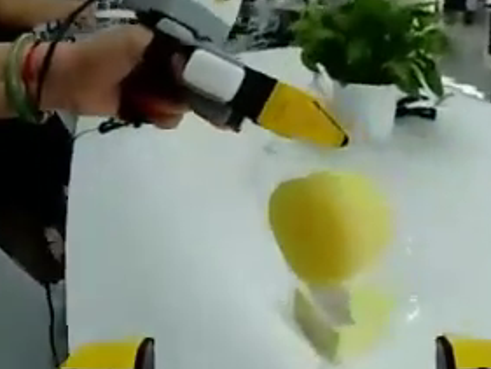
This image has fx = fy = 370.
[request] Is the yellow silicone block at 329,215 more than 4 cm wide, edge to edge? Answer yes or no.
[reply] yes
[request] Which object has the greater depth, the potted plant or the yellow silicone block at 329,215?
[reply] the potted plant
